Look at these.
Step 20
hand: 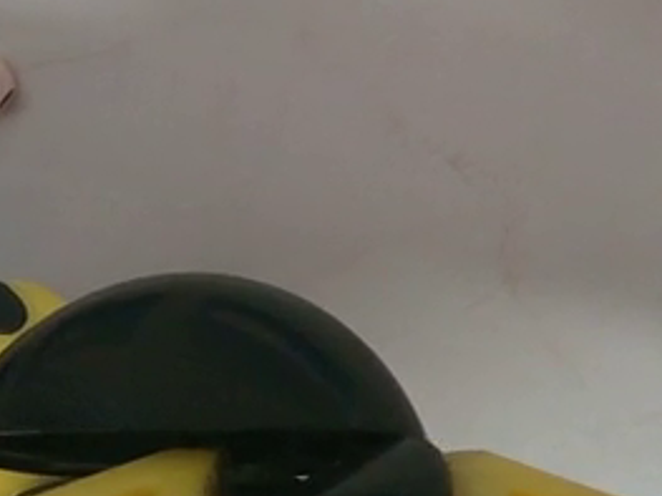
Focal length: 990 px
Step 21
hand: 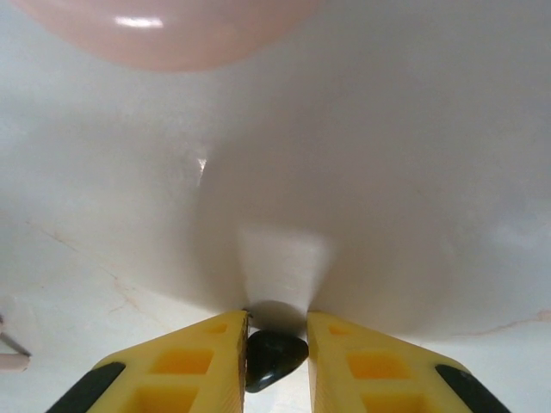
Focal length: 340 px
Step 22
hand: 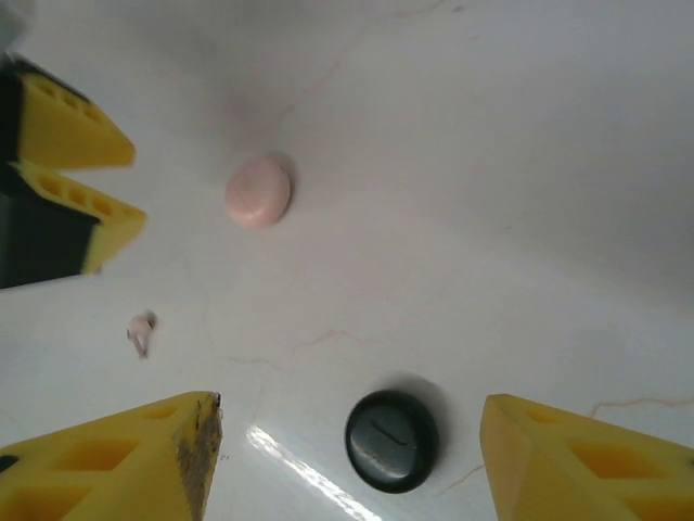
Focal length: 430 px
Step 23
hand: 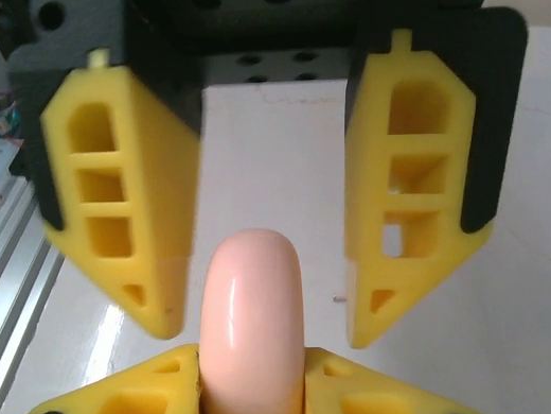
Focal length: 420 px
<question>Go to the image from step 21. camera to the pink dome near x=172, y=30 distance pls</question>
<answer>It's 2.1 inches away.</answer>
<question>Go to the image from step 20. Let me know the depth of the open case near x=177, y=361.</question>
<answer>Depth: 3.6 inches.</answer>
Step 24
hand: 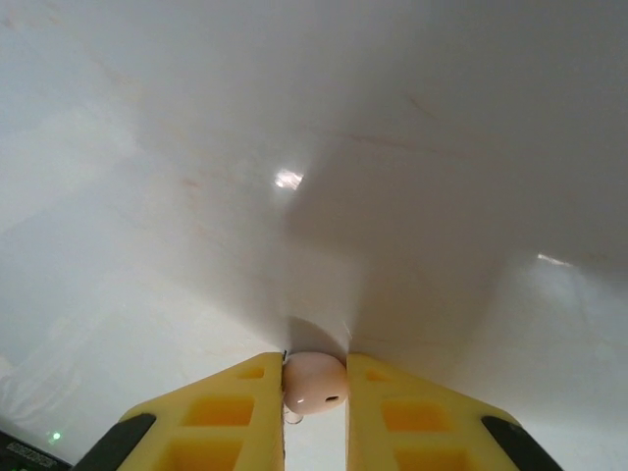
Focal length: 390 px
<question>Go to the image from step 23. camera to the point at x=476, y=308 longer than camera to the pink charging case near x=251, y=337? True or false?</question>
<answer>True.</answer>
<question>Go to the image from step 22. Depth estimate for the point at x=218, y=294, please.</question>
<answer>The point at x=218, y=294 sits about 12.1 inches away.</answer>
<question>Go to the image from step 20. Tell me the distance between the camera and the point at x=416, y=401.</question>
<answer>It's about 8.1 inches away.</answer>
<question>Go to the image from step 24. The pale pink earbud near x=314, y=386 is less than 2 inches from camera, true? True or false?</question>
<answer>False.</answer>
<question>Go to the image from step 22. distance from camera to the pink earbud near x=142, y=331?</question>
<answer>Roughly 13.0 inches.</answer>
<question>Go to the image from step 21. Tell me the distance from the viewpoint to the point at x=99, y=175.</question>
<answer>2.8 inches or so.</answer>
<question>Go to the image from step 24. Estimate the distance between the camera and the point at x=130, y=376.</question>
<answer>Roughly 5.5 inches.</answer>
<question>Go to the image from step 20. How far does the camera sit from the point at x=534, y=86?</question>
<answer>Close to 7.8 inches.</answer>
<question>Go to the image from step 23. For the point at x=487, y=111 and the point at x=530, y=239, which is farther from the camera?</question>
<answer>It would be the point at x=530, y=239.</answer>
